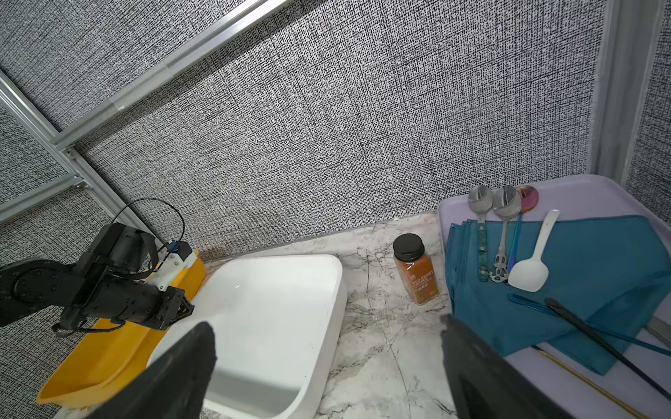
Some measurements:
<question>Which way should the teal cloth near (590, 284) be pushed to move it toward the middle of the photo, right or left?</question>
<answer>left</answer>
<question>If someone slid the spice jar farther out on the gripper's same side, would it move left or right as seen by the camera?</question>
<answer>right</answer>
<question>If the gripper's lateral error is its position minus the spice jar's, with rightward positive in the camera view, is that error positive or negative?</question>
<answer>negative</answer>
